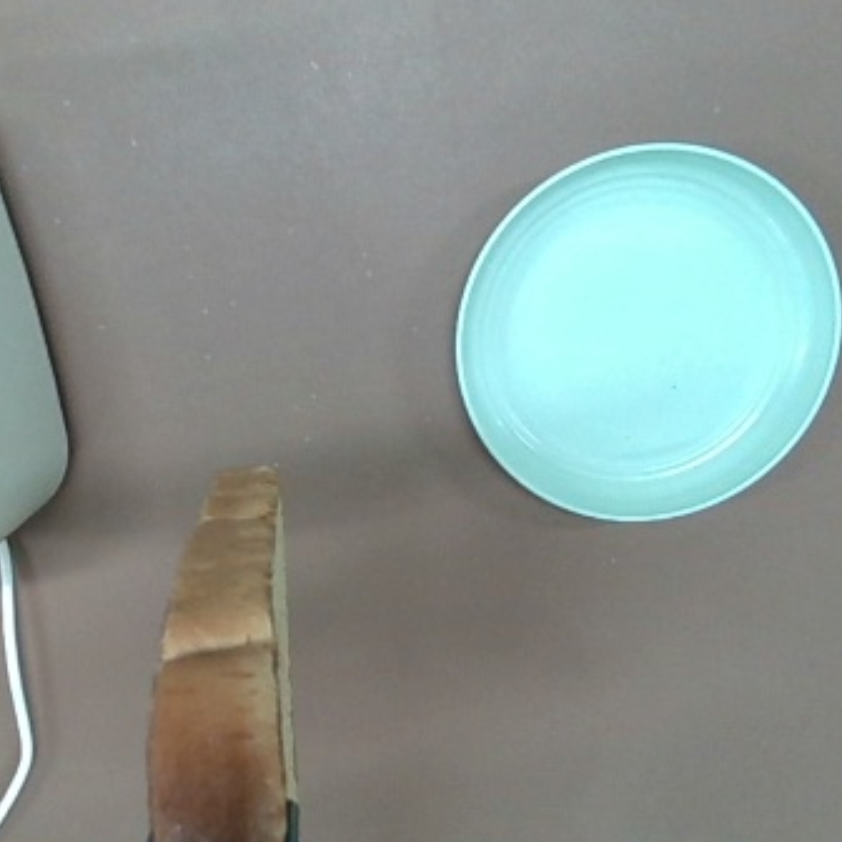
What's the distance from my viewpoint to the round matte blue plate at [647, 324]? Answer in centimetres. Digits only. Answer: 52.8
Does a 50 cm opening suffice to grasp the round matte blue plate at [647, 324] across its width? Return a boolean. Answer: True
